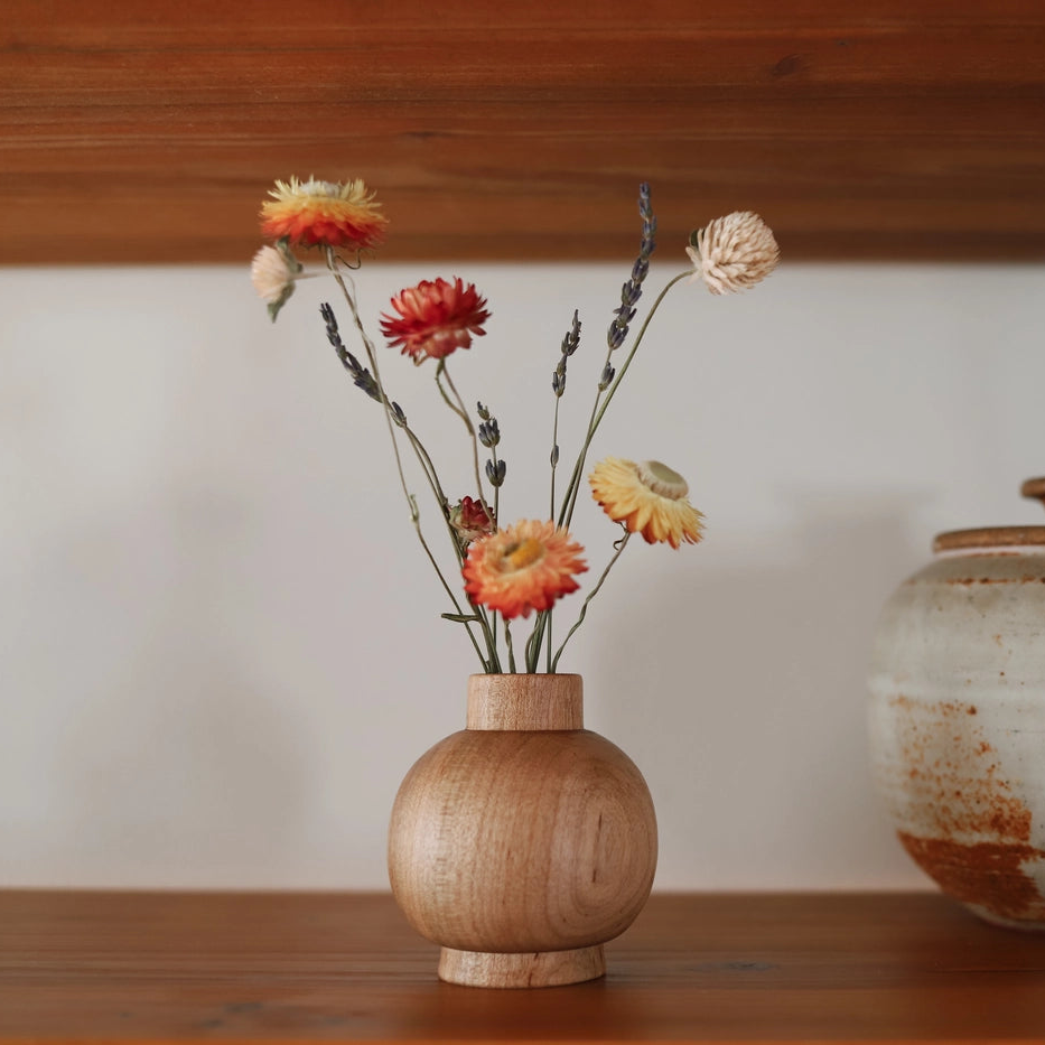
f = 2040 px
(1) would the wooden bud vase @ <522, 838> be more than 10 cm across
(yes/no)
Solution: No.
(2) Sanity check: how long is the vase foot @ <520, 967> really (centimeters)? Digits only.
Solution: 5.5
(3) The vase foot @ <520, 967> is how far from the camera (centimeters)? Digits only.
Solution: 67.1
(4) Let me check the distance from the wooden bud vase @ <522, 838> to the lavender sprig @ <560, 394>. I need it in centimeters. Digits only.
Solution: 17.3
